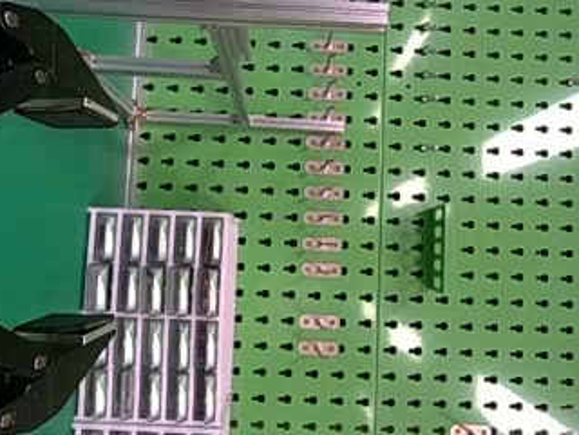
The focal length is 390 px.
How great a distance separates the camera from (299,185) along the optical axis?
0.773 metres

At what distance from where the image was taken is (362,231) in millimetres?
769

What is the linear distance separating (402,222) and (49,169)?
0.604 metres

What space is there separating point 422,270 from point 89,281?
59.3 centimetres

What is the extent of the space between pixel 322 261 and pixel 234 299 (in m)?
0.184

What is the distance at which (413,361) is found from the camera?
75.0cm

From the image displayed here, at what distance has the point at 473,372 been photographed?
29.56 inches

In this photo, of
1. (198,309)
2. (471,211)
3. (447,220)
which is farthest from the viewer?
(471,211)

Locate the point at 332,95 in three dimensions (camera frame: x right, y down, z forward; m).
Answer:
(0.085, -0.245, 0.787)

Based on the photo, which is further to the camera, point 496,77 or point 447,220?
point 496,77

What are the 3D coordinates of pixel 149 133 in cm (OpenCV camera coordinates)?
(-28.0, -16.8, 77.8)

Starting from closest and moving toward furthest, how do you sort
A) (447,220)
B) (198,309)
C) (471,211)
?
(198,309)
(447,220)
(471,211)

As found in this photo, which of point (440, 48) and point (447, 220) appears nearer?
point (447, 220)

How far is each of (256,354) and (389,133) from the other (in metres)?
0.508

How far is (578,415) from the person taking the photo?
74.8cm

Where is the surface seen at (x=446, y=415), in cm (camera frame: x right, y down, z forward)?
(29.9, 38.0, 74.2)

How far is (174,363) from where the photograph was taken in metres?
0.605

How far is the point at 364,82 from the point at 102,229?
1.845 ft

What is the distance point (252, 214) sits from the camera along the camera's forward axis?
2.518ft

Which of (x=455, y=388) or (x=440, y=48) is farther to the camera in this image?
(x=440, y=48)

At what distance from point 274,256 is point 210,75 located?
1.180 ft

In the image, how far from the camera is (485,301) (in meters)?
0.765

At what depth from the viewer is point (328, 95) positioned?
0.787 meters
